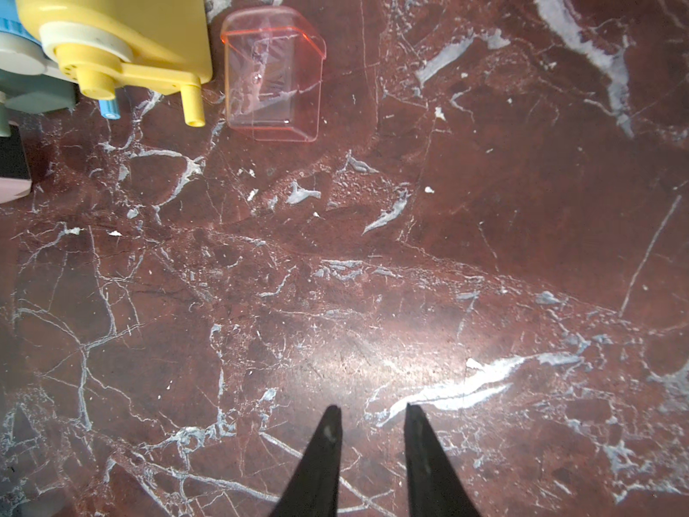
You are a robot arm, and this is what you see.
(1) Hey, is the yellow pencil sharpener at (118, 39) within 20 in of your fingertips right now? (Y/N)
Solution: Y
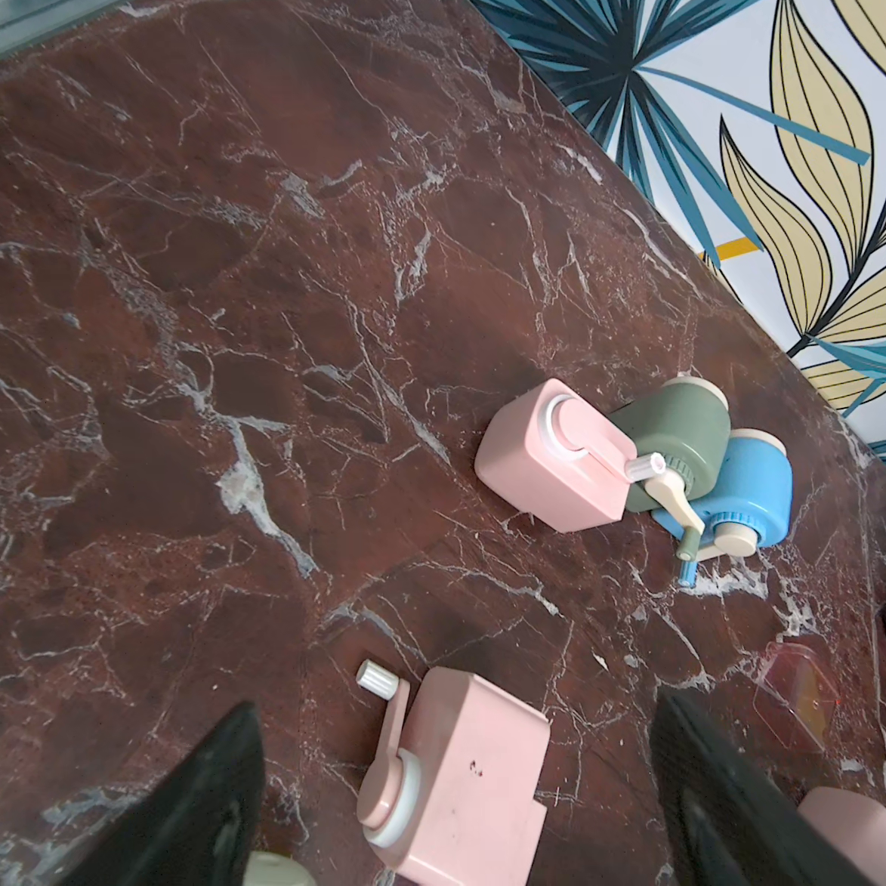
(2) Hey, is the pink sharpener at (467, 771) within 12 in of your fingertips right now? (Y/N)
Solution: Y
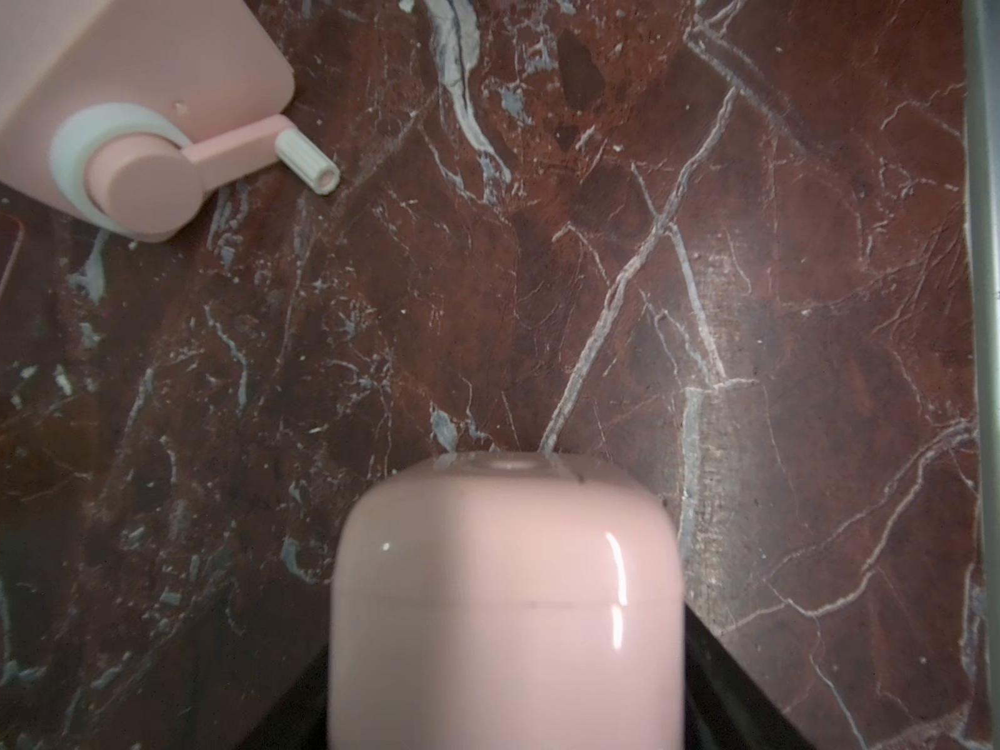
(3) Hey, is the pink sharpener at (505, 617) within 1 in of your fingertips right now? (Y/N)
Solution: N
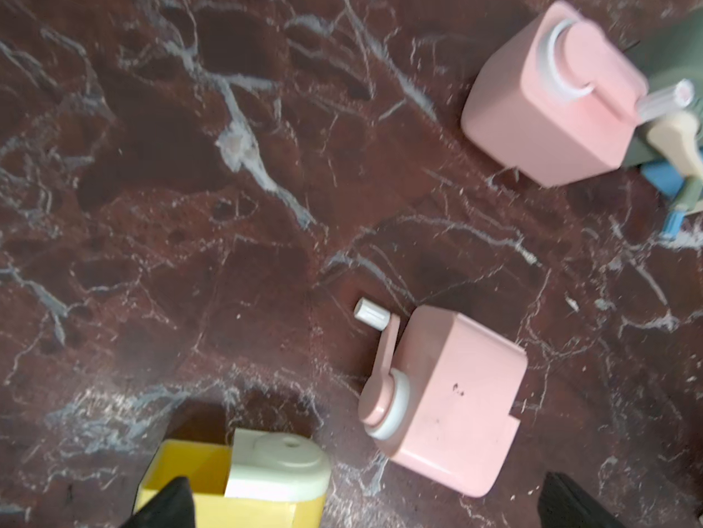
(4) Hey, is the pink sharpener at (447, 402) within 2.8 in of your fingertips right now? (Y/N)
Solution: N
